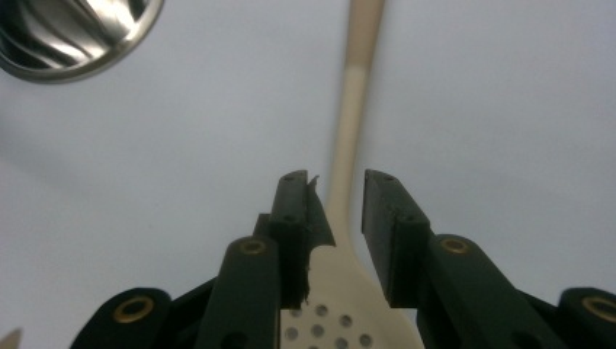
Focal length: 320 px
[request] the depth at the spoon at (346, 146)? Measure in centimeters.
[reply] 19.2 cm
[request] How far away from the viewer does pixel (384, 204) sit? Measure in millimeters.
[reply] 84 mm
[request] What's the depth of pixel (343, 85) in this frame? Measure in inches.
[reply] 8.0 in
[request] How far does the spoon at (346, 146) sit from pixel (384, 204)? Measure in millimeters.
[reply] 111 mm
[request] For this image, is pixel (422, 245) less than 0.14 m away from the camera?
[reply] yes
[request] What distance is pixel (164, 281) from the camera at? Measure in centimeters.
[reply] 18.5 cm
